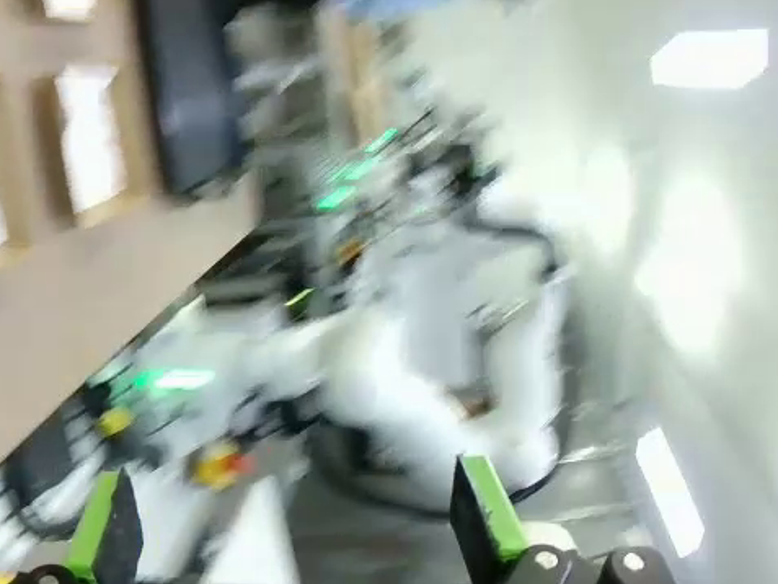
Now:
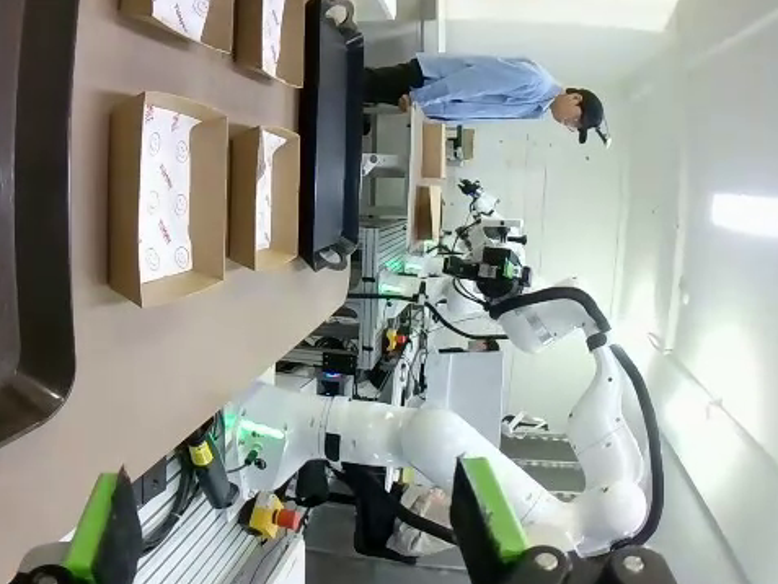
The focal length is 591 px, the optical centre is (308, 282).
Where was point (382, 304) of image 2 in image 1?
[321, 221]
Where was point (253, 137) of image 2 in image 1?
[55, 88]
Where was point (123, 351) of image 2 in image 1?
out of view
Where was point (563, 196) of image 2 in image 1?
[501, 80]
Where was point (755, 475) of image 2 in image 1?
[738, 338]
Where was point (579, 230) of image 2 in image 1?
[523, 112]
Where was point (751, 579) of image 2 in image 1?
[749, 445]
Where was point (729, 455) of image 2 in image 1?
[709, 321]
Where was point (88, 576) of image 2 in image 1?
on the gripper
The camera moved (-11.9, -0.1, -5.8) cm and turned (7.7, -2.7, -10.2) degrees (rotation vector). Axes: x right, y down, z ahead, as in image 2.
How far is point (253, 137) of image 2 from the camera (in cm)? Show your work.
Same point in image 1: (55, 88)
Lens distortion: too large to triangulate
Depth by eye: about 56.2 cm
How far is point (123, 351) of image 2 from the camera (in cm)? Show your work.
Same point in image 1: out of view, so can't triangulate
Depth by eye: about 42.0 cm
